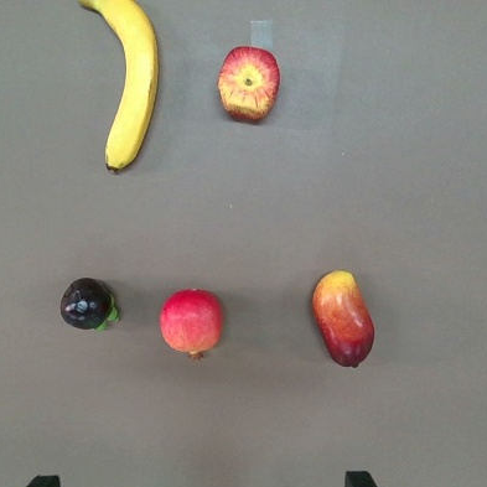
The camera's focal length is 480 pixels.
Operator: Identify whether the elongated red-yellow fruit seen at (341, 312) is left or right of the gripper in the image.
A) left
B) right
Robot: B
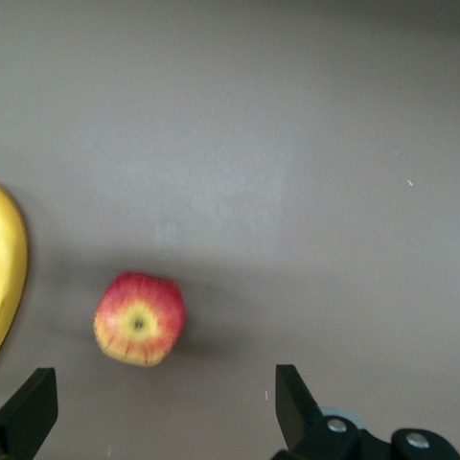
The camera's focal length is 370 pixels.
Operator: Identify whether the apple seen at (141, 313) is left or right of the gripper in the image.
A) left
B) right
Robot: A
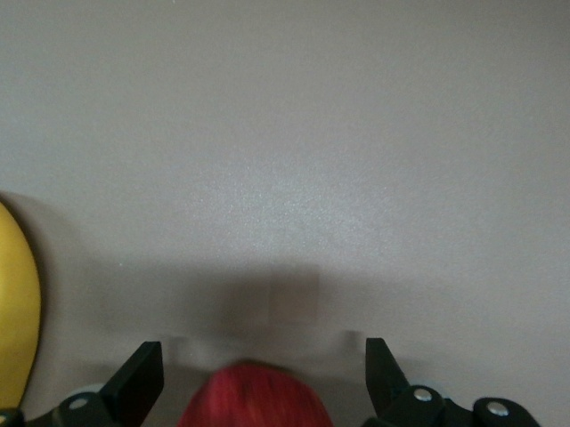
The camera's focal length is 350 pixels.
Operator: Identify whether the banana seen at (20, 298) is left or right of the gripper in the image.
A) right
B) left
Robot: B
